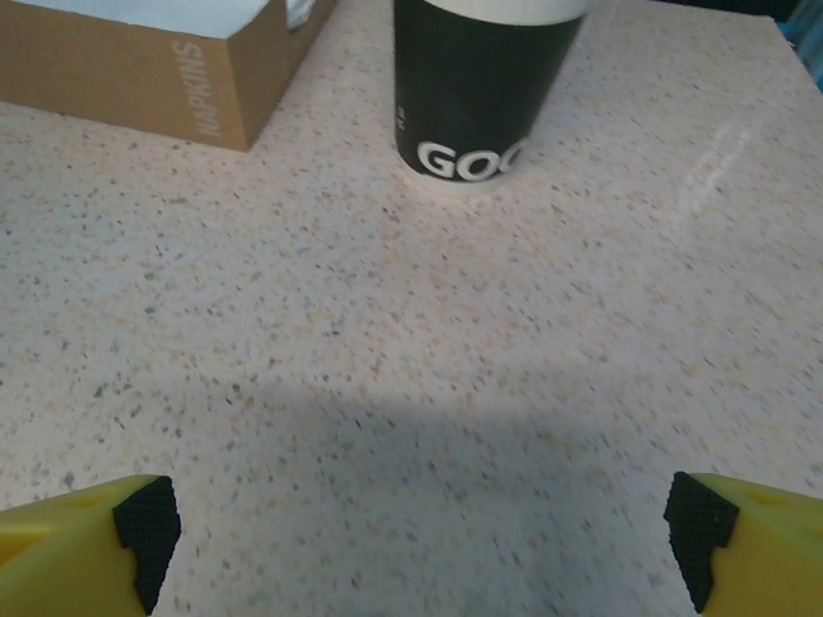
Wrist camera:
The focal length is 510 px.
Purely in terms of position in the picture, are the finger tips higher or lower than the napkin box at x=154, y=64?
Lower.
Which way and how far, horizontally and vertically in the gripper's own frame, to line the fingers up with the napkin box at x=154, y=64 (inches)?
4.7 inches left, 2.9 inches up.
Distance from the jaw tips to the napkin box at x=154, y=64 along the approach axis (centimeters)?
About 18.1 centimeters.
